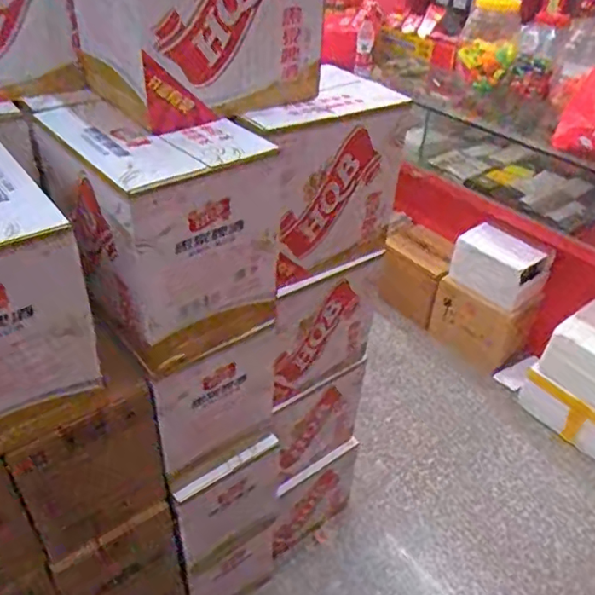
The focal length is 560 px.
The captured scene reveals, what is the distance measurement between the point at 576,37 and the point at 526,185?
0.537 meters

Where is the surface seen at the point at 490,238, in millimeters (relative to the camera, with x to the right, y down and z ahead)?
(687, -211, 2008)

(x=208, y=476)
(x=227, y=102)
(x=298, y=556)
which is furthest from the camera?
(x=298, y=556)

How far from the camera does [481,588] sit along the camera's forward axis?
1512 mm

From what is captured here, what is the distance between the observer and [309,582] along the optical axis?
144.4 cm

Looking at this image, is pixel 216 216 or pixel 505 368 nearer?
pixel 216 216

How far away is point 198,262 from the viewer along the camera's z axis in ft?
2.530

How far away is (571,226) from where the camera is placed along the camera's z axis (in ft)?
6.273

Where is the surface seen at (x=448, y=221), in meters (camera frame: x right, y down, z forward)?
(0.604, -0.305, 2.254)

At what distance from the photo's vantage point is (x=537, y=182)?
6.749ft

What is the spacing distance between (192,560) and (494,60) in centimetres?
209.8

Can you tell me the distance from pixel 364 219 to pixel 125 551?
0.717 m

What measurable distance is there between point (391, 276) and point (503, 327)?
45.5 cm

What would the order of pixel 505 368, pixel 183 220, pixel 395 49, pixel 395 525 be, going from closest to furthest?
pixel 183 220 → pixel 395 525 → pixel 505 368 → pixel 395 49

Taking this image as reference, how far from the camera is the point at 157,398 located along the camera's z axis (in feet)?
2.793

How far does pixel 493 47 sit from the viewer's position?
7.292 feet

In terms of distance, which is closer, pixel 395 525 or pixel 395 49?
pixel 395 525

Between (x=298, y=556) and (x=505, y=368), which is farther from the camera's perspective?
(x=505, y=368)

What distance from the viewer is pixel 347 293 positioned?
1118mm

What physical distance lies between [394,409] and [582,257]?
0.807 metres

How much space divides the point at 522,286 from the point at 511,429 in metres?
0.500

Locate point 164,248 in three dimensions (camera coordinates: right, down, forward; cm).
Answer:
(-17.0, -6.2, 72.0)

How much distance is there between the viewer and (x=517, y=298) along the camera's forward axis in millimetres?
2032
